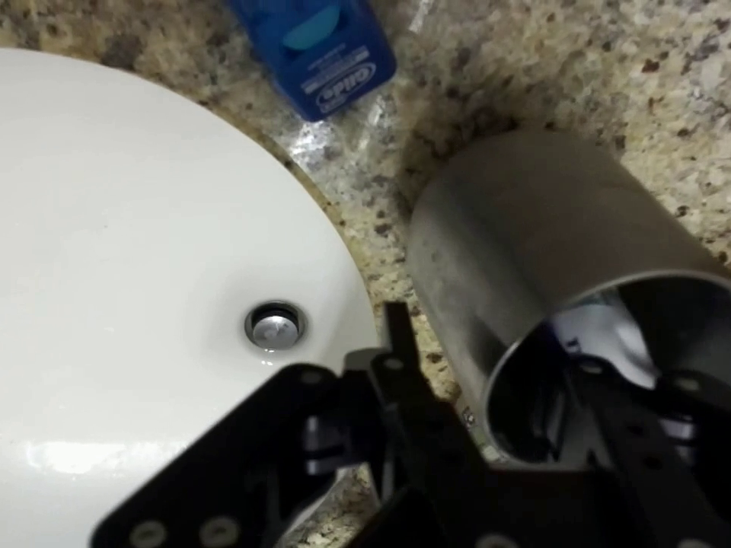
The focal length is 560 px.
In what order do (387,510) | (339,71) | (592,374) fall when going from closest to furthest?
(387,510) < (592,374) < (339,71)

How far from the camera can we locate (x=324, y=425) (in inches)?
4.50

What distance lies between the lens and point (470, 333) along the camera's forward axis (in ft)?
0.572

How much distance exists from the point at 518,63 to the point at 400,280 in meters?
0.108

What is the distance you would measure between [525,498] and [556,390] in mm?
52

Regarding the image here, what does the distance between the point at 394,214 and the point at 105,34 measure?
5.12 inches

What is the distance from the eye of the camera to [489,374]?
0.529 ft

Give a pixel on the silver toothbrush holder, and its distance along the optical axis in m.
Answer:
(531, 221), 0.174 m

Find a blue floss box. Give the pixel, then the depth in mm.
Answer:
[326, 61], 189 mm

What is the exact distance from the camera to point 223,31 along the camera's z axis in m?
0.200

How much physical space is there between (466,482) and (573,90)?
7.52 inches

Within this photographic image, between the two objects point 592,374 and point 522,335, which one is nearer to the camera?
point 592,374

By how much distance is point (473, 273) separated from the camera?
18.0 centimetres

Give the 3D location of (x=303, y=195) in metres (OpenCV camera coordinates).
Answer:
(-0.027, -0.034, 0.241)

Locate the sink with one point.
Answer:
(68, 229)

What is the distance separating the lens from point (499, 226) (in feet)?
0.591

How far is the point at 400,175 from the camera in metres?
0.239

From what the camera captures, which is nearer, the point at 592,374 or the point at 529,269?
the point at 592,374

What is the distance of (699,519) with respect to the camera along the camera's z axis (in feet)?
0.242

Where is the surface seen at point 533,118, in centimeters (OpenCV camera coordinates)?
(6.9, -6.4, 23.0)
